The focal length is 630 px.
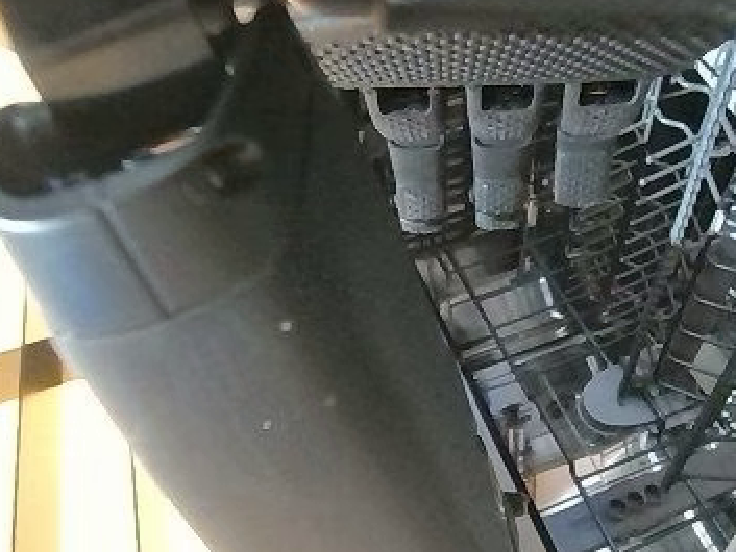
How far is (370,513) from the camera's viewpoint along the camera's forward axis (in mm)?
63

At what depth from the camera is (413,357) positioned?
0.063m

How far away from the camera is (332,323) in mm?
55

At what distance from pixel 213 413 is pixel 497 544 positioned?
1.74 inches

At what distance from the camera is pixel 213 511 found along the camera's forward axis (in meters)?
0.063

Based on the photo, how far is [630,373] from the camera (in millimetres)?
501

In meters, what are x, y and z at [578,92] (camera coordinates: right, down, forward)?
(0.040, -0.035, 0.119)

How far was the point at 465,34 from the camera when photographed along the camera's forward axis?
0.237ft

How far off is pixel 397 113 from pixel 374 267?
0.078m

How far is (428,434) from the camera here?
0.064 m

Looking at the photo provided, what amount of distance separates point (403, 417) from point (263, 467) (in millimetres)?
14

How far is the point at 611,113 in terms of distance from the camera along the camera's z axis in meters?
0.122

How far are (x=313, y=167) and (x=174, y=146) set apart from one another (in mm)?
11

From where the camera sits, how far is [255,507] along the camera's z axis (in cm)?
6.2

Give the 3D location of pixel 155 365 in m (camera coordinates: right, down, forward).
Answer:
(-0.017, 0.007, 0.053)

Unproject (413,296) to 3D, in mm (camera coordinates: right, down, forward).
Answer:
(5, 2, 64)
